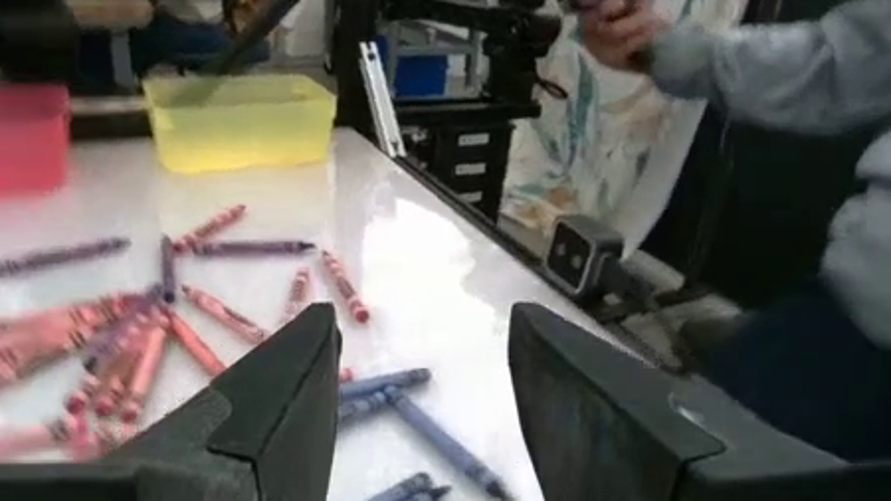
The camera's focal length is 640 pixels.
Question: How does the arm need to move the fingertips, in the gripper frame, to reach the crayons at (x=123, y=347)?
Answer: left 15.0 cm; down 13.8 cm; forward 22.9 cm

